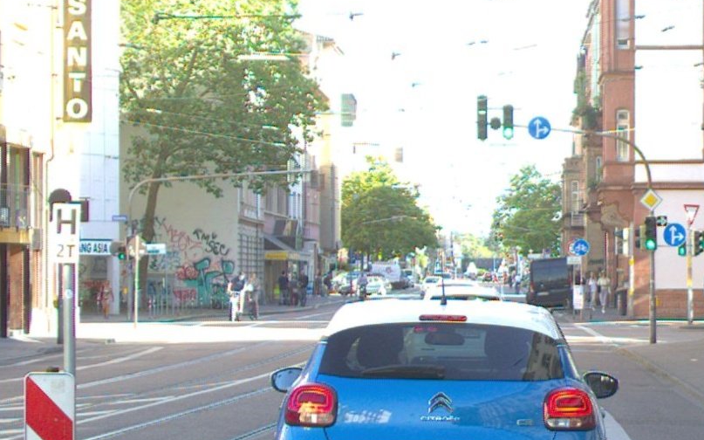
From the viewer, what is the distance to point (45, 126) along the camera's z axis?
255 feet

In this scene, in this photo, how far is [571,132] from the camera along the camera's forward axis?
73.8 metres

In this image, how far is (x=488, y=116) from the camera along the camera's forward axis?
243 feet

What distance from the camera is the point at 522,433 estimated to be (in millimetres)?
14348

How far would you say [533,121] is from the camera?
241ft
